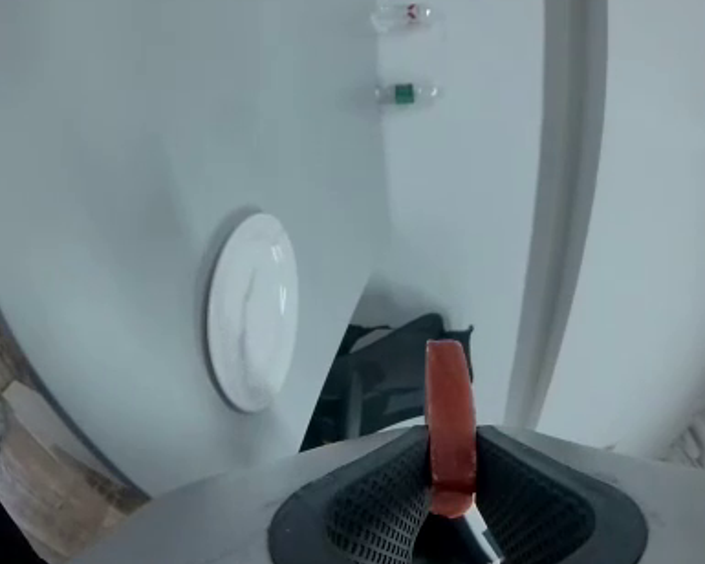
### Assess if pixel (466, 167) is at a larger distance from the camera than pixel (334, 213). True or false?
True.

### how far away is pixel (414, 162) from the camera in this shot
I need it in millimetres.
908 mm.

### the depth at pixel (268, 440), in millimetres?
250 mm.

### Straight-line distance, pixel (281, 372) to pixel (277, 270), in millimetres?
100 mm.

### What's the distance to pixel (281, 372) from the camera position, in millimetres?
268 mm.

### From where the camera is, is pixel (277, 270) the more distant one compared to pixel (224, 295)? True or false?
True.

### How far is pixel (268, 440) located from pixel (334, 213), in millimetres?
346 mm.

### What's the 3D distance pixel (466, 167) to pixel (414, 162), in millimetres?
181 mm.

